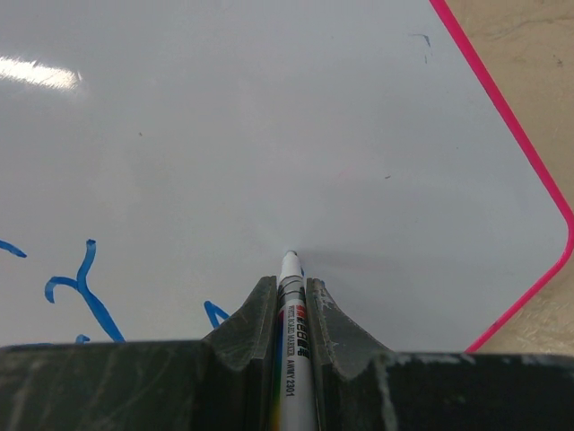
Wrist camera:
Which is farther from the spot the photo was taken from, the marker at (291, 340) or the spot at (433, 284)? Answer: spot at (433, 284)
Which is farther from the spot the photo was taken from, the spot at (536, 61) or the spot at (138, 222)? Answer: spot at (536, 61)
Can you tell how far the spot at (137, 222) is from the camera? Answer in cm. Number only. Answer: 16.5
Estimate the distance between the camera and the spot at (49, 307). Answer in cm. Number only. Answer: 16.8
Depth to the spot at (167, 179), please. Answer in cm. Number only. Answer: 16.4
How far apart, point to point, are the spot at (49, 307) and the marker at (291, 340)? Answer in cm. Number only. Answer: 12.4
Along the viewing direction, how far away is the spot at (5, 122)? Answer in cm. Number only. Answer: 14.8
